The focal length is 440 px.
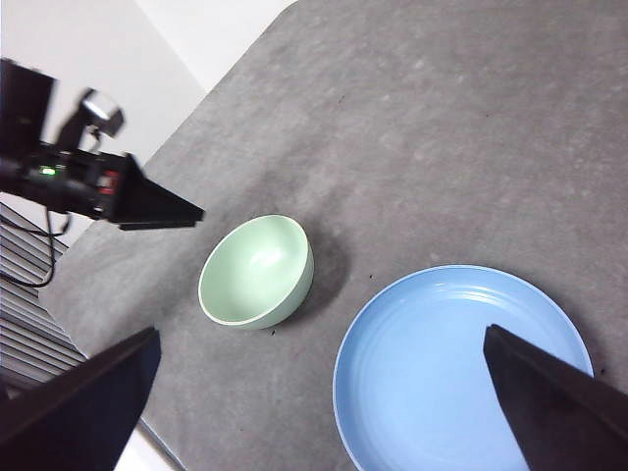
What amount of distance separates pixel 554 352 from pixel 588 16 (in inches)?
17.33

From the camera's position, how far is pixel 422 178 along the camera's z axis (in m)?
0.513

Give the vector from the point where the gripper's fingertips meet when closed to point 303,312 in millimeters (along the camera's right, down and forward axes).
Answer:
(-21, 55, 352)

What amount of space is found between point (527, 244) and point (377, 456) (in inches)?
9.02

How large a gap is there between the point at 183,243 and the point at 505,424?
1.547 feet

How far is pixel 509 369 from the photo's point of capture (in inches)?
4.18

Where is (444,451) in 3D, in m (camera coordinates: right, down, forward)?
(0.093, 0.167, 0.340)

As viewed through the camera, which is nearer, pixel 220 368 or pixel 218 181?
pixel 220 368

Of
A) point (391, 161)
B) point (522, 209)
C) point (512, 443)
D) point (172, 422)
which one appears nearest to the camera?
point (512, 443)

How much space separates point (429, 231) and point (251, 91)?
0.490m

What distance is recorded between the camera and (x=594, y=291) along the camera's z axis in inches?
14.29

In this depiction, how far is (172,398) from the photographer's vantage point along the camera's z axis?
0.485m

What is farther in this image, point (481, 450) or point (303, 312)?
point (303, 312)

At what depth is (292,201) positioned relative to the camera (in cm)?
58.8

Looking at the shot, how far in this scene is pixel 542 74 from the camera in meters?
0.524

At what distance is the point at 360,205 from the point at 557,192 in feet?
0.682

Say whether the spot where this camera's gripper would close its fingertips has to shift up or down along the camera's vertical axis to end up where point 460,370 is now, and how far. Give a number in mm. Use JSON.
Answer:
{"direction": "down", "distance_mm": 84}

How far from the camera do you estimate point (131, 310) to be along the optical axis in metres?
0.600

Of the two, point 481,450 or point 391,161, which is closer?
point 481,450

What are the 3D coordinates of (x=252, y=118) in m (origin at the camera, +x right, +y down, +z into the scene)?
(-0.118, -0.197, 0.752)

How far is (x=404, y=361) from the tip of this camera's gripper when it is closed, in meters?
0.289

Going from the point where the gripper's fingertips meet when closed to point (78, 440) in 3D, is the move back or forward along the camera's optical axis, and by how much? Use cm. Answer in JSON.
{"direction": "back", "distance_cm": 3.5}

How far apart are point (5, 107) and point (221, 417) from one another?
0.333m

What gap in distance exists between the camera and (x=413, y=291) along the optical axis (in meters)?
0.418

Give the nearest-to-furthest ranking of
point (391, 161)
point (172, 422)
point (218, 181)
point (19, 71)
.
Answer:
1. point (19, 71)
2. point (172, 422)
3. point (391, 161)
4. point (218, 181)

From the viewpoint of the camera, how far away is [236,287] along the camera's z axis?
1.727 ft

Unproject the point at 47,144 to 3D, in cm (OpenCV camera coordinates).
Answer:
(-23.4, -7.6, 37.9)
